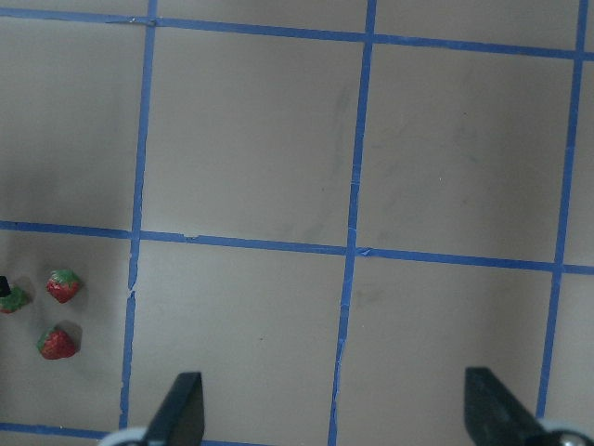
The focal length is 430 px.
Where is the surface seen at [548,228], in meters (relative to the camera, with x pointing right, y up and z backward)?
(0.284, -0.004, -0.488)

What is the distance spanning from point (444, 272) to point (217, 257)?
0.846 feet

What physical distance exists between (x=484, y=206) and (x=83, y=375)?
19.64 inches

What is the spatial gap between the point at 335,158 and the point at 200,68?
18.1 centimetres

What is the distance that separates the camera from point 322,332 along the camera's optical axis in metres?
0.494

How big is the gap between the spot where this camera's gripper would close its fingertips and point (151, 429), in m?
0.070

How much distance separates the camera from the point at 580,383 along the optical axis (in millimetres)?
496

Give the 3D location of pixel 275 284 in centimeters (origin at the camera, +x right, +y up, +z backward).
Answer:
(-2.6, -6.8, -49.1)

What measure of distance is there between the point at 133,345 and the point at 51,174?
0.703 ft

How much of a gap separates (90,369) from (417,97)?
484 millimetres

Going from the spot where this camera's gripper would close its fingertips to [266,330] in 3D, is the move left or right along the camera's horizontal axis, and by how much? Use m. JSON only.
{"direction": "left", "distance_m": 0.048}

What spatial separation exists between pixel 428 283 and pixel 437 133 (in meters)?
0.170

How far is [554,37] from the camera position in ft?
1.566

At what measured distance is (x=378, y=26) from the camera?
0.477 m

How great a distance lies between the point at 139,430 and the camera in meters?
0.498

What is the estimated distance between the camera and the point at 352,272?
1.608 ft

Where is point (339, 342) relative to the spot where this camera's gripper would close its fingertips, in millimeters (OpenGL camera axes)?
(35, -77, -334)

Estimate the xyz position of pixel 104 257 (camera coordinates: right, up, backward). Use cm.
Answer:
(-22.0, -3.8, -48.9)

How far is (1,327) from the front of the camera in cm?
49.3

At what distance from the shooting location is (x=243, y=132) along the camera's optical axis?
0.482 m

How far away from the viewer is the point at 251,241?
48.8 cm

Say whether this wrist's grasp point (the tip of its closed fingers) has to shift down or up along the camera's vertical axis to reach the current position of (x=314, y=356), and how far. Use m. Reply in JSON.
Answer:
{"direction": "down", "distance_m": 0.093}
